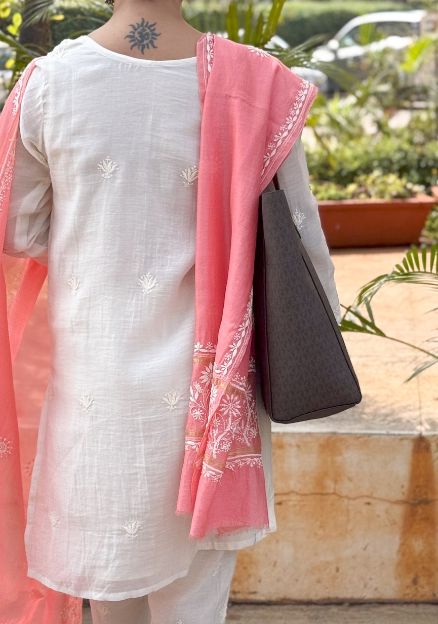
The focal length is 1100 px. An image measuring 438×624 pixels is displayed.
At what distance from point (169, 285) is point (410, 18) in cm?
1833

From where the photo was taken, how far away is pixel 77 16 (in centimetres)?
389

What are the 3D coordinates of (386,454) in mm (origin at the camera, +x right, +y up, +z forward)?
(477, -406, 3160)

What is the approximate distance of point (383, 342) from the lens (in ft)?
13.8

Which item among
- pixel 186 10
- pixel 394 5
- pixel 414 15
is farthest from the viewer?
pixel 394 5

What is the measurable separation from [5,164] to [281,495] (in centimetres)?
152

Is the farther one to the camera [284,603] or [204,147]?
[284,603]

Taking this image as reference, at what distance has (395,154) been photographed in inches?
278

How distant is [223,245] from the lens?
1.99 metres

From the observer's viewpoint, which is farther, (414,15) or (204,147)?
(414,15)

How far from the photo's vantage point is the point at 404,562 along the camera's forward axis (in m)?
3.22

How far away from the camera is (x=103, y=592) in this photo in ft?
6.67

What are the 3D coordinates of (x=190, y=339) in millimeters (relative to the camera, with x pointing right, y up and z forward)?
(-53, -50, 2011)

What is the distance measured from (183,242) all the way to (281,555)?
151 cm

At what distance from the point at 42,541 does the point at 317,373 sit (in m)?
0.64

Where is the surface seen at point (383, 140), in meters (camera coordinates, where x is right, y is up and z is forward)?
(1.10, 1.15, 7.40)

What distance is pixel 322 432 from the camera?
3.16 metres

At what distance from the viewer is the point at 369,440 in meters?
3.15

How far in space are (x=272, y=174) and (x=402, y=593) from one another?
173 centimetres

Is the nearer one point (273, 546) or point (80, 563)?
point (80, 563)

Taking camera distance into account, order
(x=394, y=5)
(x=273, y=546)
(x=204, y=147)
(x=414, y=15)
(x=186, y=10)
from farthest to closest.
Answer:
(x=394, y=5) > (x=414, y=15) > (x=186, y=10) > (x=273, y=546) > (x=204, y=147)

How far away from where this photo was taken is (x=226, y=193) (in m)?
1.98

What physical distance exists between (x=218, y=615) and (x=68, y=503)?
0.39m
